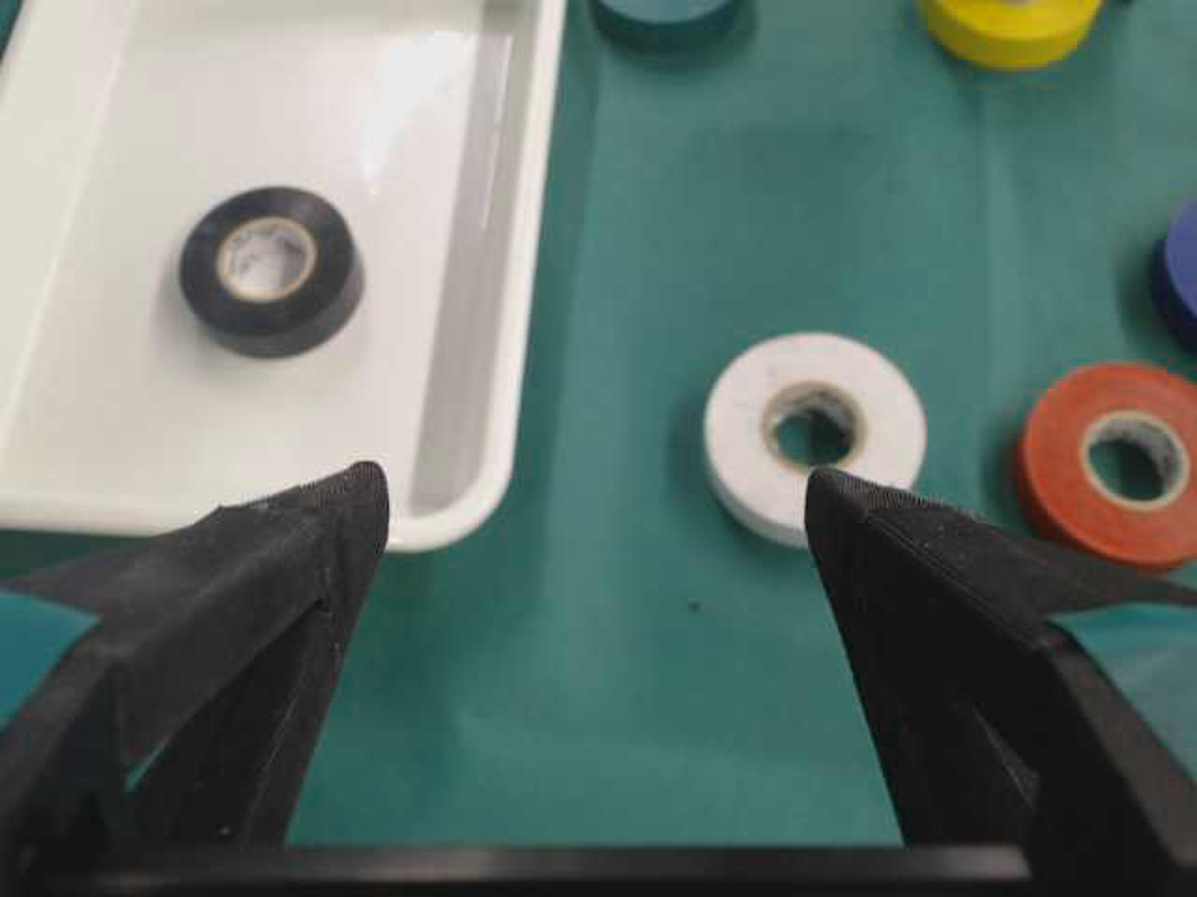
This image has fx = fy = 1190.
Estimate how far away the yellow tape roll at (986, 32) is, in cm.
48.1
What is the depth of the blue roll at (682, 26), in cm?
51.8
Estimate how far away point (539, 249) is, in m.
0.479
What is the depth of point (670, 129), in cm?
50.1
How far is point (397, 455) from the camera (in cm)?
44.6
